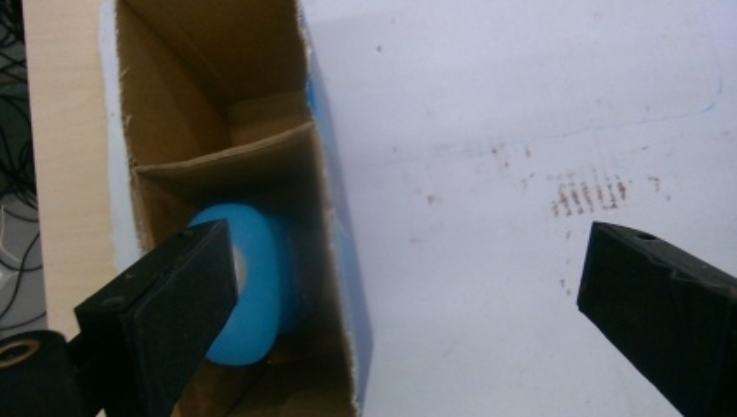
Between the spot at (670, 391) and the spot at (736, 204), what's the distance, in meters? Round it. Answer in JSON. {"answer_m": 0.40}
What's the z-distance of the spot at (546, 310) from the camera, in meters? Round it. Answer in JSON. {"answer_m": 0.34}
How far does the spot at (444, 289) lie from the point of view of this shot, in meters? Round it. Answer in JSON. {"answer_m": 0.35}
